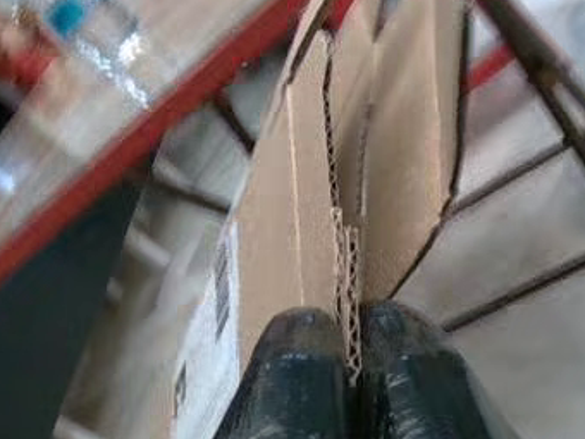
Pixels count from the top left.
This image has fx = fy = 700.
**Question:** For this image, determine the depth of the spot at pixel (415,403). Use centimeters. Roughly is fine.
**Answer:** Around 6 centimeters

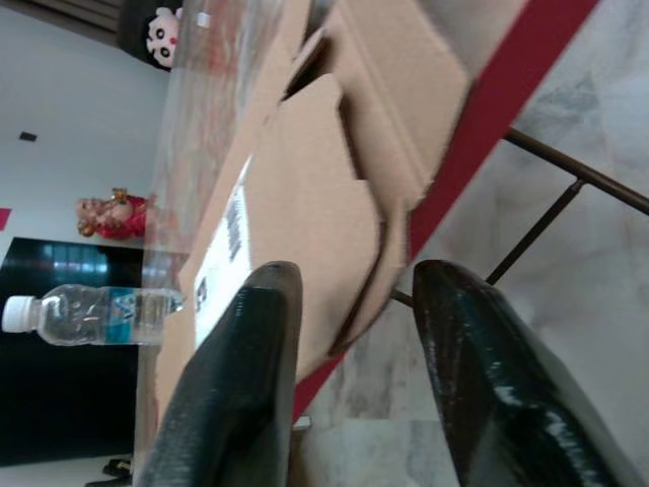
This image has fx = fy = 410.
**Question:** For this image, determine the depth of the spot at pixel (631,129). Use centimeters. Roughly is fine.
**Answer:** Around 72 centimeters

